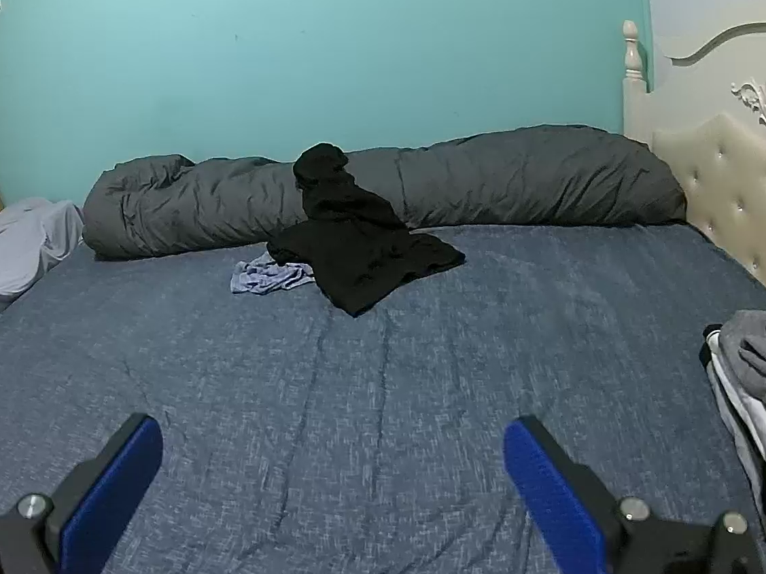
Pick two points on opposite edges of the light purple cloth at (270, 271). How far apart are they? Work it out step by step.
Actual span ≈ 18.8 cm
Opposite edges: (231, 279), (307, 264)
Span in the image = sqrt((307 - 231)^2 + (279 - 264)^2) = 77 px
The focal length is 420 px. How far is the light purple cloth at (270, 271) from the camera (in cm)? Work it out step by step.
Distance = focal length * actual span / span in the image = 420 * 18.8 / 77 = 102.5 cm
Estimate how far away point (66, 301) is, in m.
1.04
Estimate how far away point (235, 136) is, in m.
1.41
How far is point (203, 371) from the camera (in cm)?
72.7
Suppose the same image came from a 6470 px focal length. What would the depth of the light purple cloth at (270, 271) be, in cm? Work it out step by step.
Distance = focal length * actual span / span in the image = 6470 * 18.8 / 77 = 1579.7 cm
